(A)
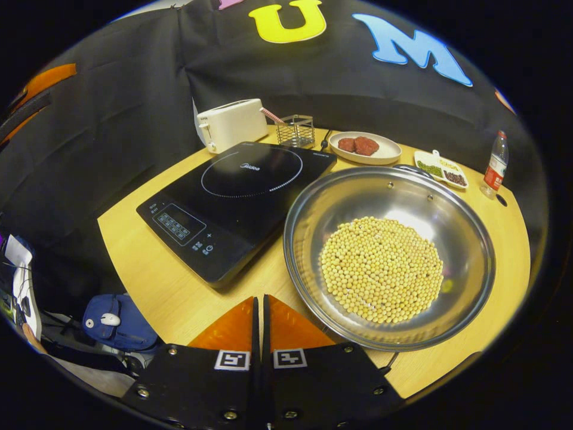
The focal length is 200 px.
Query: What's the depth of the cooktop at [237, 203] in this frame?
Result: 0.269 m.
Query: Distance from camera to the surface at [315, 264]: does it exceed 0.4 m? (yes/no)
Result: No.
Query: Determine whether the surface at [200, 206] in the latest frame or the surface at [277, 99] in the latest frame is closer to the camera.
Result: The surface at [200, 206] in the latest frame.
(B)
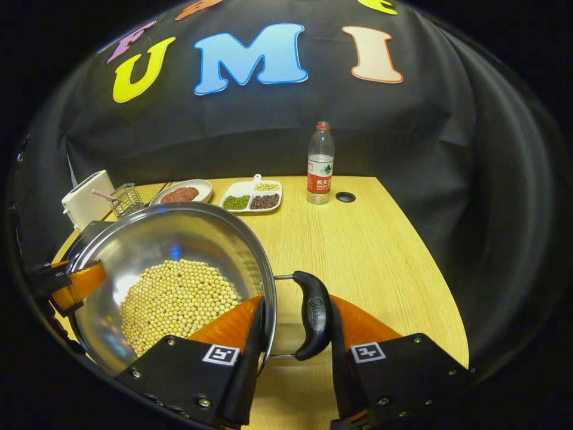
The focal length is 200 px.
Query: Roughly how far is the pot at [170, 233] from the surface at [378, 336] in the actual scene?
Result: 0.258 m.
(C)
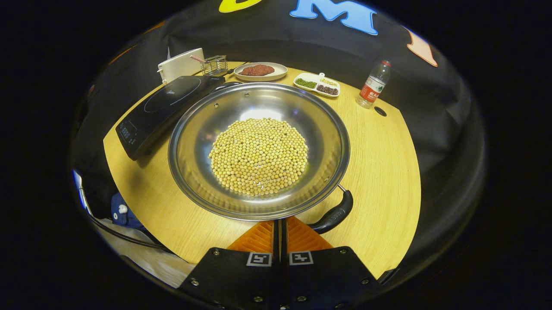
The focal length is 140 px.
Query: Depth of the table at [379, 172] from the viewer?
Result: 0.247 m.
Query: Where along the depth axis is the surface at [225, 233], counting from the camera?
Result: 0.167 m.
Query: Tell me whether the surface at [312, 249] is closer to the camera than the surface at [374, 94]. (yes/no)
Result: Yes.
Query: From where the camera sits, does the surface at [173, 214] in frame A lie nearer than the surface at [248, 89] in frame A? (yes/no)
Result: Yes.
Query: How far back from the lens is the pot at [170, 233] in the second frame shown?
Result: 0.223 m.
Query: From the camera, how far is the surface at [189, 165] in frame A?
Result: 0.507 m.
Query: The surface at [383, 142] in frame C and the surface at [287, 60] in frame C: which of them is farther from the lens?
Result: The surface at [287, 60] in frame C.
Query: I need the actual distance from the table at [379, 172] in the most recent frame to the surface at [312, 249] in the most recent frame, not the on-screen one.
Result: 0.270 m.
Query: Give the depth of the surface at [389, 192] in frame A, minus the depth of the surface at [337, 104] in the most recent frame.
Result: -0.097 m.
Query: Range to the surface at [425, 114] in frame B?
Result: 0.409 m.
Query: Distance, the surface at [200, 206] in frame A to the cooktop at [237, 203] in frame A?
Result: 0.060 m.
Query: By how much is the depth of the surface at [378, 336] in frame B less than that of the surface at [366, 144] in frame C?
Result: 0.217 m.
